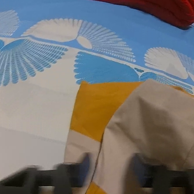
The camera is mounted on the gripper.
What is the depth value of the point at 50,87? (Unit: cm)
26.0 centimetres.

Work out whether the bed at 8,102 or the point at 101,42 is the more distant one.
the point at 101,42

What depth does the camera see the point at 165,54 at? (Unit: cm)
It's roughly 43.6 centimetres from the lens.

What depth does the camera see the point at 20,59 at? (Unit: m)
About 0.290 metres.

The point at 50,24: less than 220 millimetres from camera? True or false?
False

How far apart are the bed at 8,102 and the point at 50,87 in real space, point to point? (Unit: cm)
My estimate is 7.2 centimetres.

